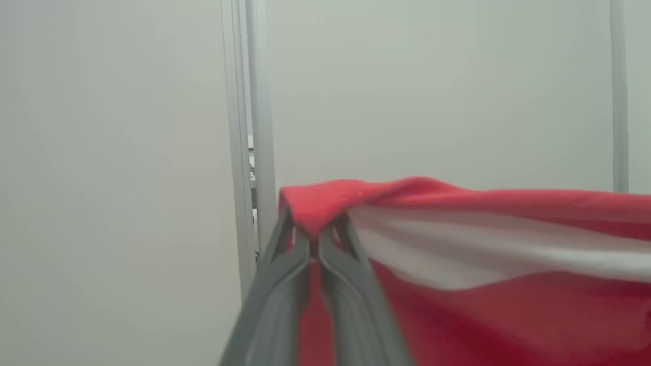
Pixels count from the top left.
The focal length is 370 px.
camera range to pixel (153, 286): 61 cm
camera range to pixel (466, 118): 83 cm
camera range to pixel (337, 116): 72 cm
camera range to pixel (243, 99): 66 cm
